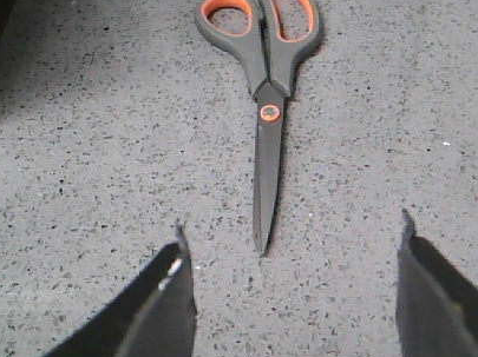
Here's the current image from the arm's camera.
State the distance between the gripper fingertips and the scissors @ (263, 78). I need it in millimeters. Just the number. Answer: 220
